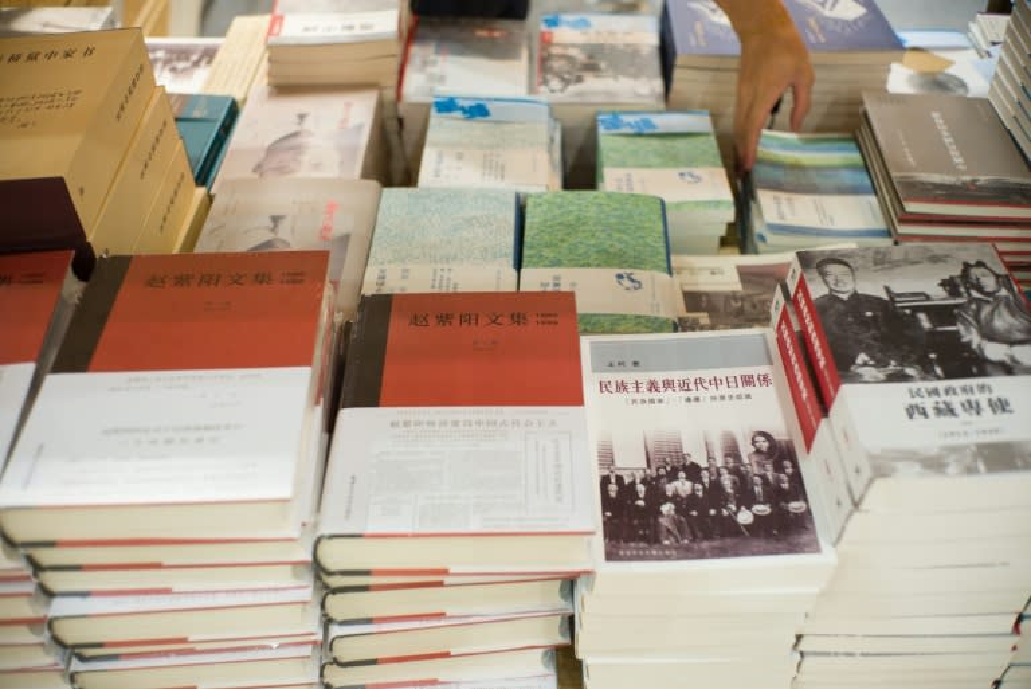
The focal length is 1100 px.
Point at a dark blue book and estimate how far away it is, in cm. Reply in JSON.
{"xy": [204, 130], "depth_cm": 117.7}
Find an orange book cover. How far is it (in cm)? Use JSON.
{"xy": [465, 351], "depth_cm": 75.0}
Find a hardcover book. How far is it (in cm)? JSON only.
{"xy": [458, 438], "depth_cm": 69.9}
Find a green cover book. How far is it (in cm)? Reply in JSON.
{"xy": [443, 241], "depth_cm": 97.5}
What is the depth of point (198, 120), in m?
1.194
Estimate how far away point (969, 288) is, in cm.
72.9
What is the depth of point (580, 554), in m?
0.683
